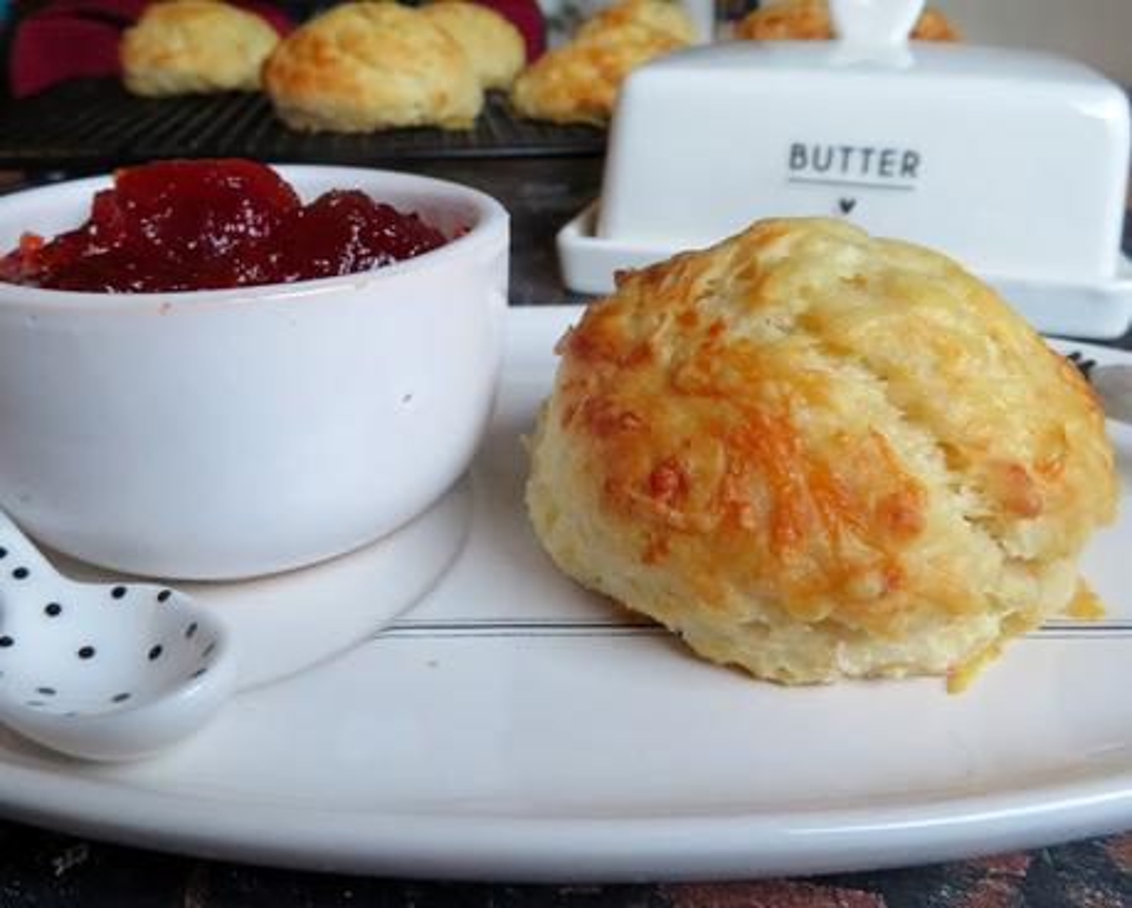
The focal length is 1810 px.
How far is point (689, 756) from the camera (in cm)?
21.0
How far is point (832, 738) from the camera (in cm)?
21.3
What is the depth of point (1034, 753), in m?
0.210
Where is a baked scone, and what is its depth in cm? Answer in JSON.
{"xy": [820, 457], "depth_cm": 22.2}
